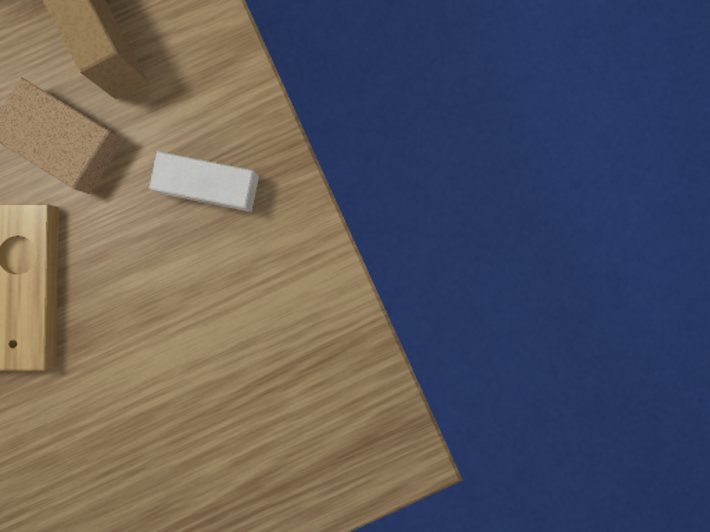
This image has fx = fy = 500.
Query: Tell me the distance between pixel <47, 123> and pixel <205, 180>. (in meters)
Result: Approximately 0.09 m.
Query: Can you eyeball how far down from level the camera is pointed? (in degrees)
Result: Approximately 88°.
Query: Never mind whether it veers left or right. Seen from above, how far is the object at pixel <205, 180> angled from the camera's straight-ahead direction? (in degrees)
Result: Approximately 75°.
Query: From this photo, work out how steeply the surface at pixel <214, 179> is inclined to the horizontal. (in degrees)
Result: Approximately 0°.
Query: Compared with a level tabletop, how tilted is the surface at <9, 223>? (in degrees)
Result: Approximately 0°.
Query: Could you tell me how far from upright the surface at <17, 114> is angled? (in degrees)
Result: Approximately 90°.
